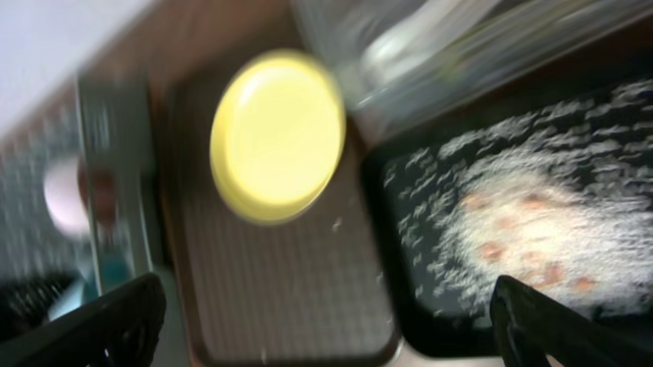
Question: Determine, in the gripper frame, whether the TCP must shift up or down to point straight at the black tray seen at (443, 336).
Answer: down

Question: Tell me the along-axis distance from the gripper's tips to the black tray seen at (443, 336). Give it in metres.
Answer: 0.138

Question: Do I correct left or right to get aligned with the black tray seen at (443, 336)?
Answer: right

